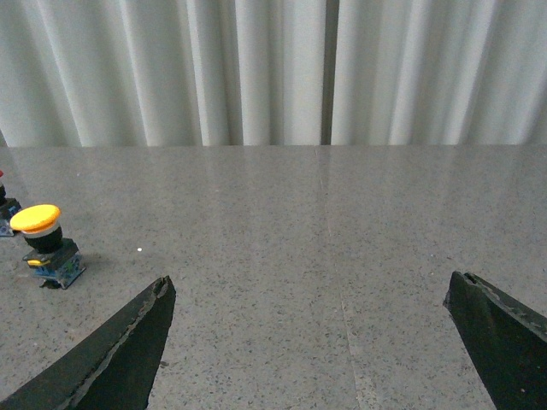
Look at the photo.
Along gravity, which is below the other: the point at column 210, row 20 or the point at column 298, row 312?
the point at column 298, row 312
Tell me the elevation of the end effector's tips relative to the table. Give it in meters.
0.165 metres
